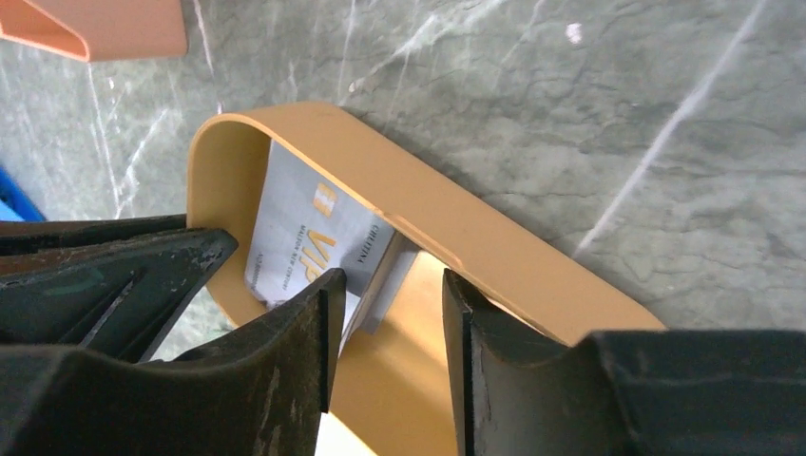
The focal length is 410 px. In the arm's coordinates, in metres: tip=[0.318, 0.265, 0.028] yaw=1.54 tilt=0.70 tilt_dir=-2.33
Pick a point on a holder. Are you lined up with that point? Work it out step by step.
Holder: pixel (393, 387)
Spot straight below the gripper: (416, 260)
Gap right in the image ≈ -0.005 m
Gap up in the image ≈ -0.059 m
Image right, in the arm's axes = (cos(yaw), sin(yaw)) = (cos(1.54), sin(1.54)) = (0.031, 1.000)
Image up, in the arm's axes = (-sin(yaw), cos(yaw)) = (-1.000, 0.031)
Move = gap right × image right + gap up × image up = -0.005 × (0.031, 1.000) + (-0.059) × (-1.000, 0.031) = (0.059, -0.007) m
Goal = tip + move = (0.318, 0.265) + (0.059, -0.007) = (0.377, 0.258) m
Length of the move = √(0.059² + (-0.007)²) = 0.059 m
Lined up (within 0.02 m)? 0.059 ≥ 0.02, so no
